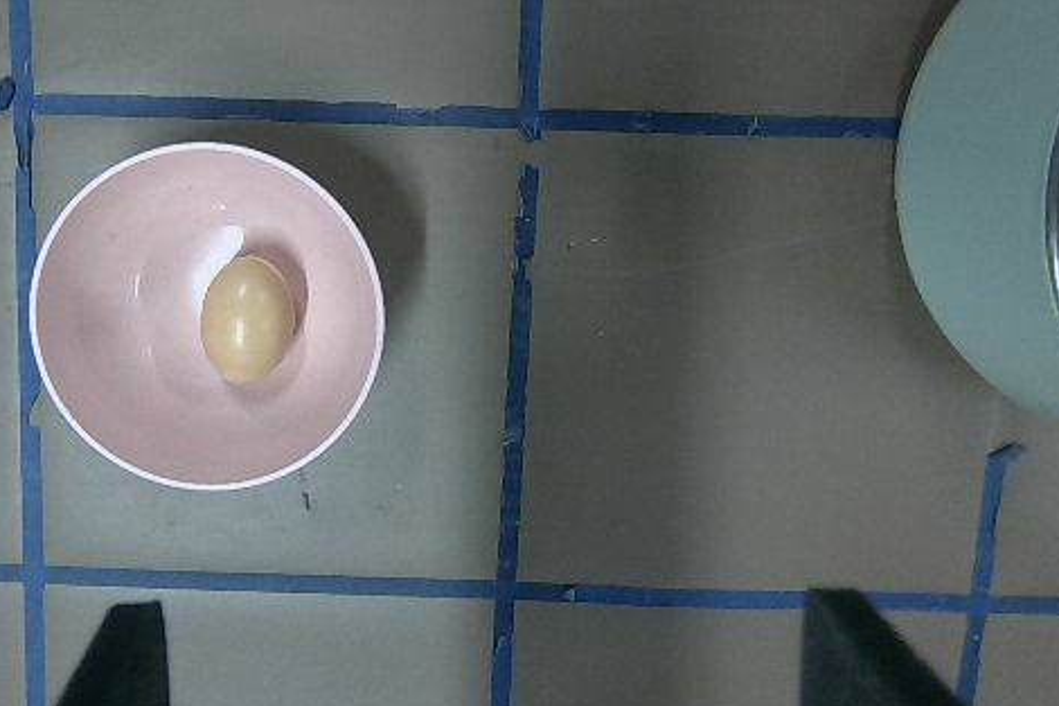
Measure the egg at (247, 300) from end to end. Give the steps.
Real span ≈ 5.8 cm
Edges: (247, 256), (247, 382)
Apparent span = 382 − 256 = 126 px
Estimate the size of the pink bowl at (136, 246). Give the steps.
Real span ≈ 15.3 cm
Edges: (30, 315), (384, 315)
Apparent span = 384 − 30 = 354 px
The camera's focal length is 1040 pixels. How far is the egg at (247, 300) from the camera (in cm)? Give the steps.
Distance from the camera = focal length × real span ÷ apparent span = 1040 × 5.8 ÷ 126 = 47.9 cm
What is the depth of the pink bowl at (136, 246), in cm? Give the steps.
Distance from the camera = focal length × real span ÷ apparent span = 1040 × 15.3 ÷ 354 = 44.9 cm
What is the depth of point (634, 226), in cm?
49.9
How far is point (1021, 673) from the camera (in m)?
0.53
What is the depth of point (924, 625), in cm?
53.1
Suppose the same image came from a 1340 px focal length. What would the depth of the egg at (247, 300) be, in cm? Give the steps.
Distance from the camera = focal length × real span ÷ apparent span = 1340 × 5.8 ÷ 126 = 61.7 cm
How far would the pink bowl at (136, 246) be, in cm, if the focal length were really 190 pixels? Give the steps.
Distance from the camera = focal length × real span ÷ apparent span = 190 × 15.3 ÷ 354 = 8.2 cm
